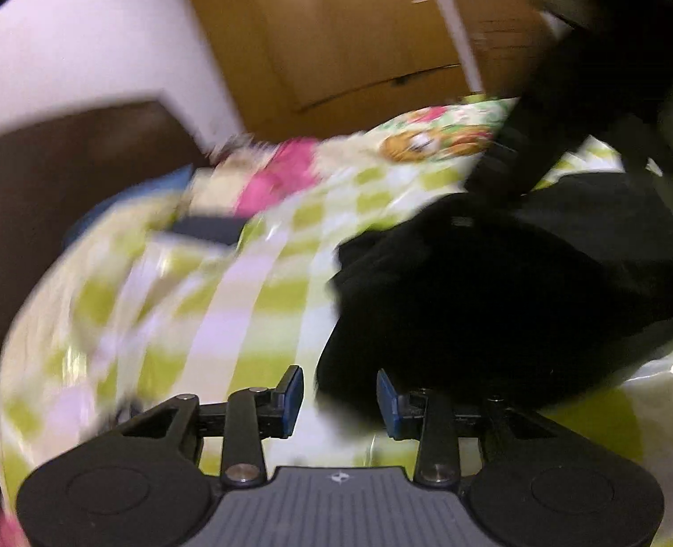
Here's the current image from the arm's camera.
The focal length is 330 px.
Operator: How much more remote from the camera is the point at (252, 34) than the point at (92, 355)? Round it. Tell me briefly.
Robot: The point at (252, 34) sits 1.50m further back.
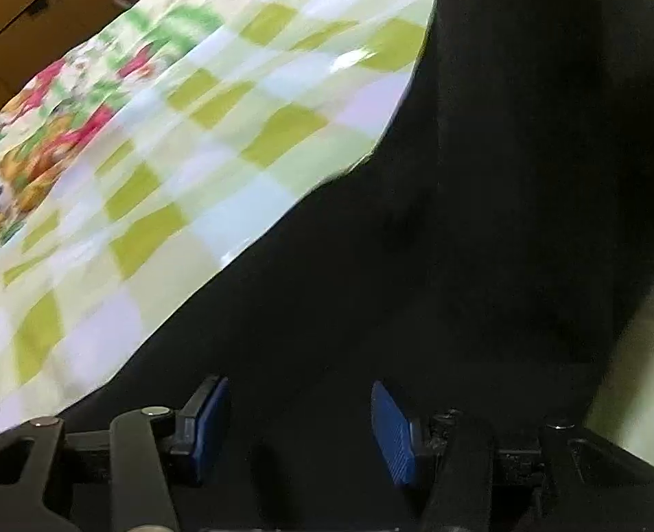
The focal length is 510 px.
Operator: How much more remote from the camera is the point at (399, 75) than the point at (423, 287)? Round it. Tell me briefly.
Robot: The point at (399, 75) sits 0.14m further back.
